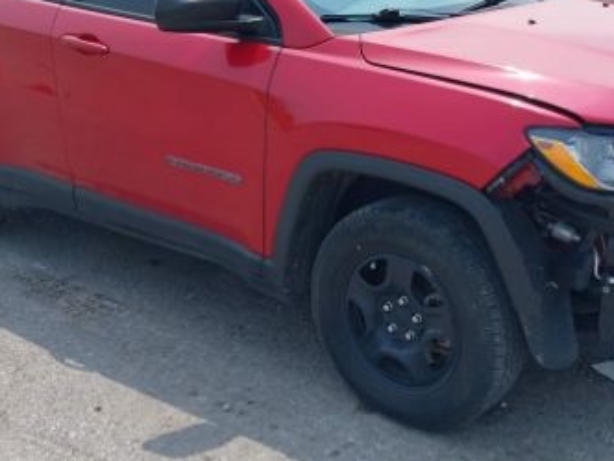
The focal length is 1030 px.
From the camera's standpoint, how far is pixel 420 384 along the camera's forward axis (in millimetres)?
3453

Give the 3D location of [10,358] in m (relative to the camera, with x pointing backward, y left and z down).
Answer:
(-4.11, 1.15, 0.49)

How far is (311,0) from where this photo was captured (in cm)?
360

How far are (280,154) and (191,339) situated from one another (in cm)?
104

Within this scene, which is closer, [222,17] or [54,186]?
[222,17]

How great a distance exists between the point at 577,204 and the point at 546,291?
1.01ft

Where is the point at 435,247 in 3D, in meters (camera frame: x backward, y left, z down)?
(-3.18, -0.40, 0.05)

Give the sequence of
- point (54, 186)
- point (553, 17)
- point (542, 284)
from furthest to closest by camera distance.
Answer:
point (54, 186) > point (553, 17) > point (542, 284)

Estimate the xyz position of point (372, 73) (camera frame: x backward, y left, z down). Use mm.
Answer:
(-3288, -211, -505)

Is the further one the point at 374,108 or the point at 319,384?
the point at 319,384

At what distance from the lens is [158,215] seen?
4.09m

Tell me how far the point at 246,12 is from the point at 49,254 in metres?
2.06

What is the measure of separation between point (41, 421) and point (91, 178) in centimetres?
111

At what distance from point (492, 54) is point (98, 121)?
5.68 feet

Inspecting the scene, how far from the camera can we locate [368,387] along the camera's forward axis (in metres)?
3.57

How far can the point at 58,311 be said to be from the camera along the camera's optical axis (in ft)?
14.8

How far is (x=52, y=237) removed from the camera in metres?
5.38

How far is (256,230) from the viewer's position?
3732 mm

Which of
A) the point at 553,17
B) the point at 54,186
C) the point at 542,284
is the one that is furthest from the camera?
the point at 54,186

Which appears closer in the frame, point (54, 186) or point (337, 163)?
point (337, 163)

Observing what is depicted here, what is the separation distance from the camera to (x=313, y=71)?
3.42 meters

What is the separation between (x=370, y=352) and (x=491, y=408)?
0.45m

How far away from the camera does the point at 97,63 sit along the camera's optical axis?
13.5ft
